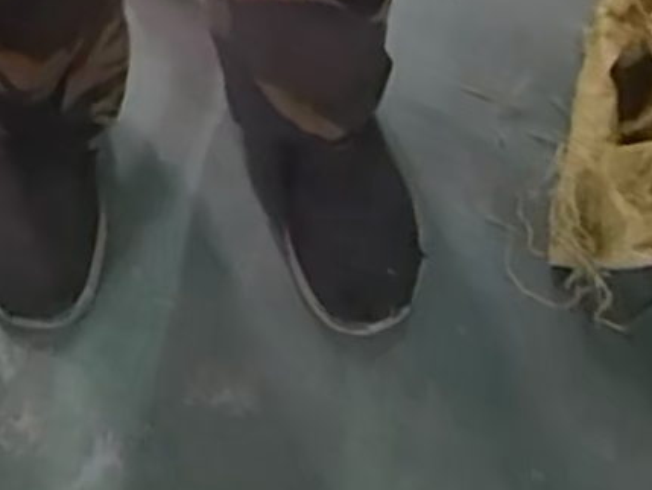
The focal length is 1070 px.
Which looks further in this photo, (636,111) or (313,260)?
(636,111)

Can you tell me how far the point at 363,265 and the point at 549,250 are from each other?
16.9 centimetres

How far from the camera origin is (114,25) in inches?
31.49

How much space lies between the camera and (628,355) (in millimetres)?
872

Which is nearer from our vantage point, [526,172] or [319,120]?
[319,120]

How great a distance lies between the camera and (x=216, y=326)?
85.9 cm

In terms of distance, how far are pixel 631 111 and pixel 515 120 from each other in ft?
0.314

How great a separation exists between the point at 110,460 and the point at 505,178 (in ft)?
1.306

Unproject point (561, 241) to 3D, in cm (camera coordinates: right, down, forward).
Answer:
(18.6, -0.3, 86.2)

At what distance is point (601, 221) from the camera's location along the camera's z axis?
86.9cm

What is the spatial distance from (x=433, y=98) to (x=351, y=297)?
275 mm

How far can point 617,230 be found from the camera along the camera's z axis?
85.3cm

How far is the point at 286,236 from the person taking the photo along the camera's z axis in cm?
87.0

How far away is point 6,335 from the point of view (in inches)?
32.75

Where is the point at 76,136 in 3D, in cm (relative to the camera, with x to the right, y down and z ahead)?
(-19.1, -8.3, 80.6)

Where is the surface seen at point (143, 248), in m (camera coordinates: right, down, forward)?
(-0.150, 0.003, 0.869)

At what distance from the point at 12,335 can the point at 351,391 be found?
273 millimetres

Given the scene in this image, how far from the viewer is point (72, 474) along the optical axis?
2.655 feet

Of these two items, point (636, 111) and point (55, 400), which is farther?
point (636, 111)

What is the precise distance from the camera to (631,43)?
0.911m

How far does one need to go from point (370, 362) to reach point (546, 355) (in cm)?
14.3
